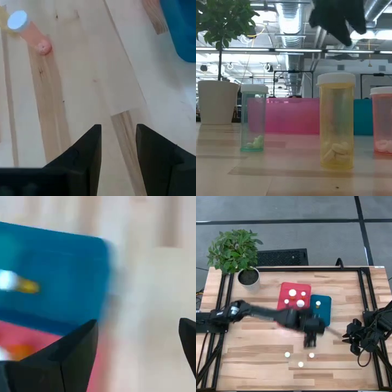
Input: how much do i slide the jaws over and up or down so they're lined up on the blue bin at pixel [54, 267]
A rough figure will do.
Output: Left: 0.12 m / up: 0.00 m.
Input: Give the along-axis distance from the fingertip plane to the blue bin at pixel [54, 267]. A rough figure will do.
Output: 0.19 m.
